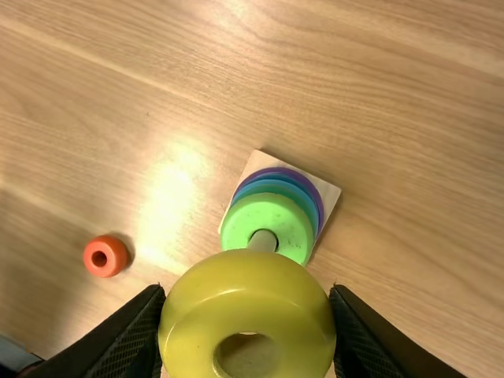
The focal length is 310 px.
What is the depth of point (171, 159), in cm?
30.0
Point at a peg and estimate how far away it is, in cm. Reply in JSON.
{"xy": [261, 242], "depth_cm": 15.9}
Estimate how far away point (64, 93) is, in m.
0.311
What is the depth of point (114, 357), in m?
0.062
